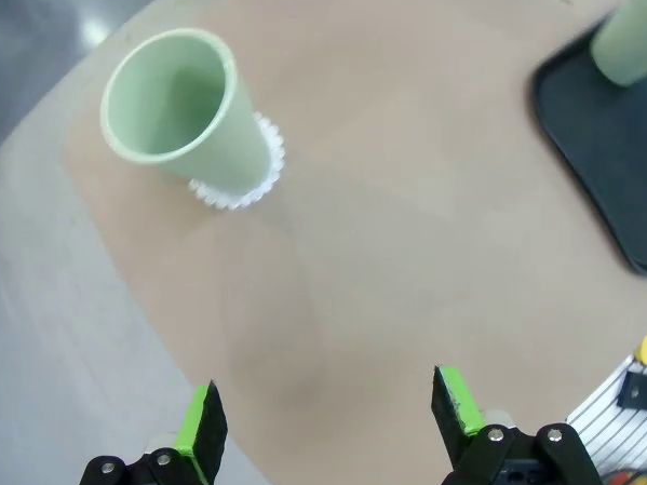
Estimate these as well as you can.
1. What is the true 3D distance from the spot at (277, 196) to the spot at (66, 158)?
distance from the spot at (277, 196) to the spot at (66, 158) is roughly 26.2 cm
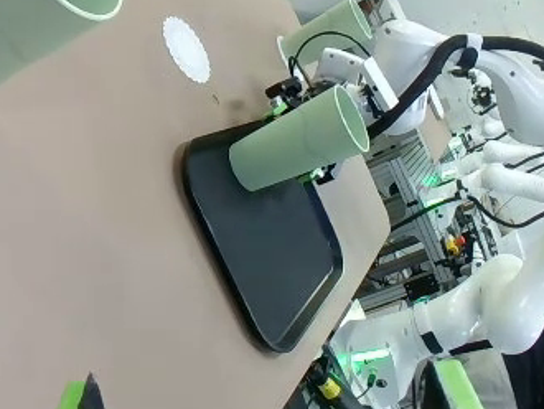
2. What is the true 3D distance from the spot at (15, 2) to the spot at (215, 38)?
distance from the spot at (15, 2) to the spot at (215, 38) is roughly 57.4 cm
